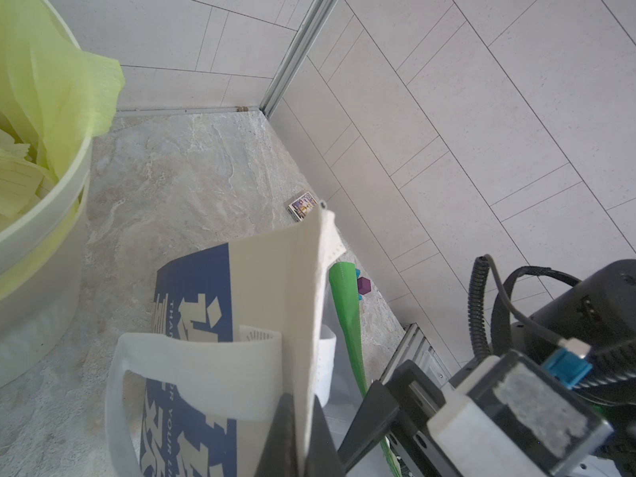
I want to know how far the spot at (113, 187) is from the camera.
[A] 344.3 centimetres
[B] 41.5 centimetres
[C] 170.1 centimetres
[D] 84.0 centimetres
B
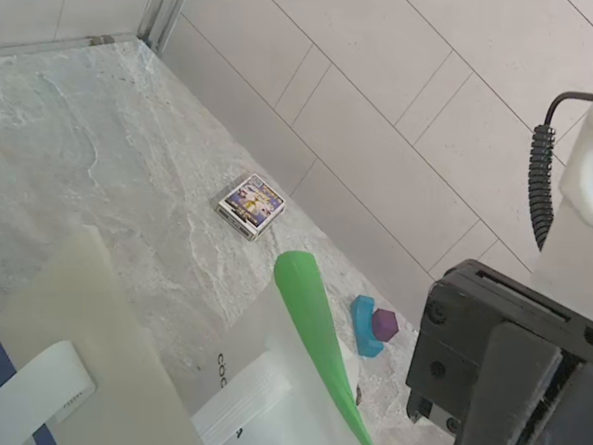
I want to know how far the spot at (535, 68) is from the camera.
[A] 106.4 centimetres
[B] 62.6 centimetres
B
